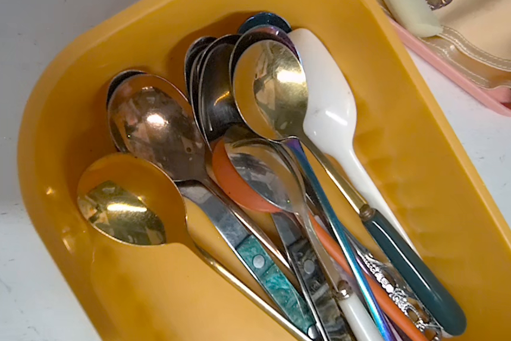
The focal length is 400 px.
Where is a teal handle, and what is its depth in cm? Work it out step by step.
Location: (401, 254)
Endpoints: (368, 215), (463, 332)
Size in pixels = sqrt((463 - 368)**2 + (332 - 215)**2) = 151 px
Real size ~ 8.3 cm
Depth = focal length * real size / size in pixels = 400 * 8.3 / 151 = 22.0 cm
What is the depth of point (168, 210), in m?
0.186
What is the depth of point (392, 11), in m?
0.250
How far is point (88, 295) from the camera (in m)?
0.137
